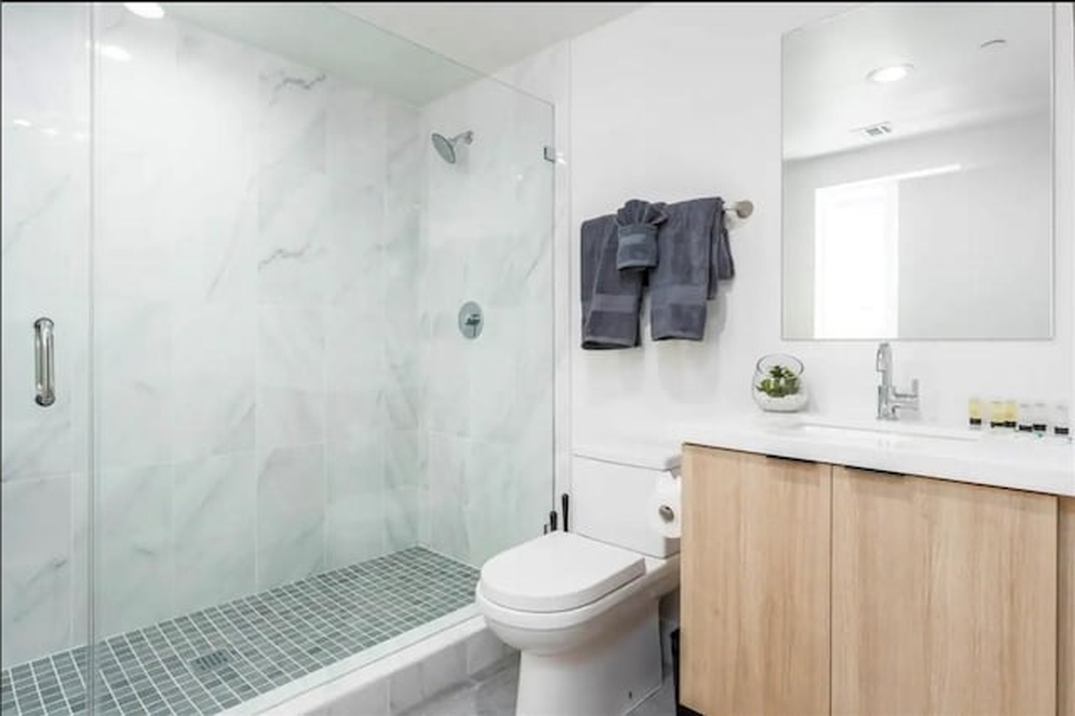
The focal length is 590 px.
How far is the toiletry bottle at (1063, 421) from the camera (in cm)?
129.6
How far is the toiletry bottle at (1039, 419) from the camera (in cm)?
131.4
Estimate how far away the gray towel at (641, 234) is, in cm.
185.0
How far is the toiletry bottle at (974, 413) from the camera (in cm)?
139.6
